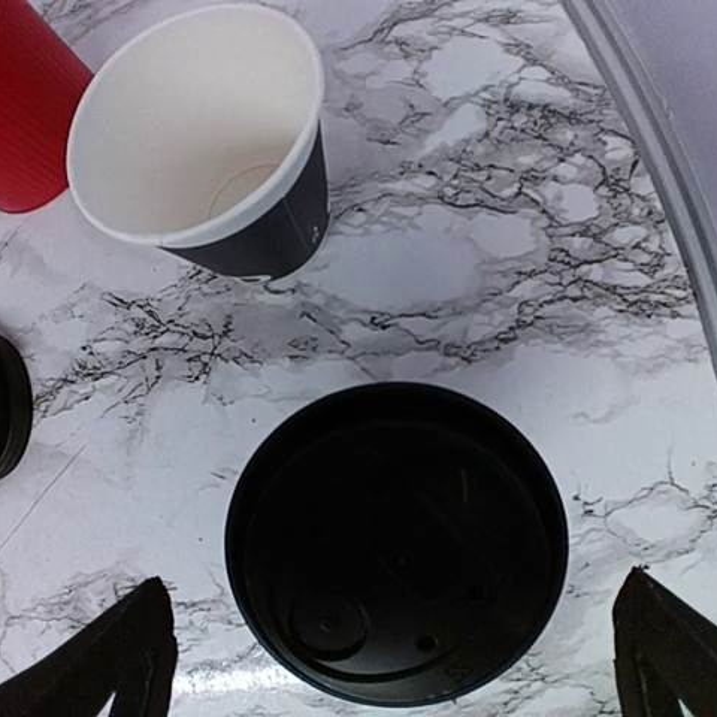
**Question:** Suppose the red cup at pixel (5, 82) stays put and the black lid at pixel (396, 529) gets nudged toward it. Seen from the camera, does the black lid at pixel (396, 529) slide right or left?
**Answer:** left

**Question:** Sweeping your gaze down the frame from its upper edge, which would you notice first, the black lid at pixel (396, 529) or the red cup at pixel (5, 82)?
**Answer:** the red cup

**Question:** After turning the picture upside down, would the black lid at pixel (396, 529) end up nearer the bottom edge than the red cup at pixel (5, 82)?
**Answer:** no

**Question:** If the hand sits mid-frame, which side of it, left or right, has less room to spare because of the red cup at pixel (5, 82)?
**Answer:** left

